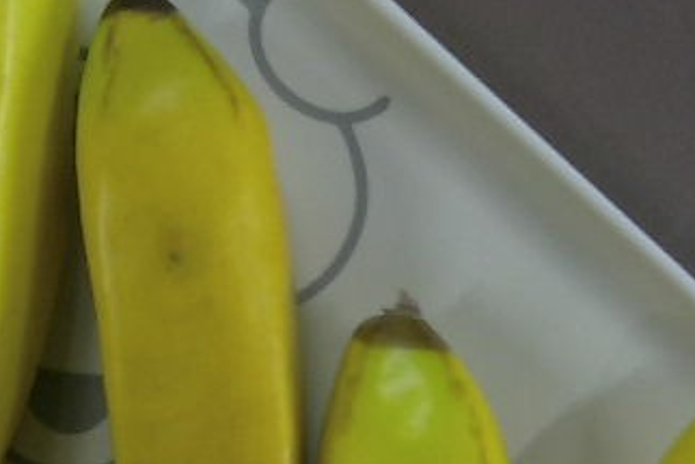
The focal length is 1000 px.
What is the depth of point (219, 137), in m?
0.157
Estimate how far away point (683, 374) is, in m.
0.193
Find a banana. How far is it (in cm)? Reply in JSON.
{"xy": [184, 396], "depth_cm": 15.7}
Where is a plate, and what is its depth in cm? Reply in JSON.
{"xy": [553, 266], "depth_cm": 19.1}
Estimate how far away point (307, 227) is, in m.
0.189
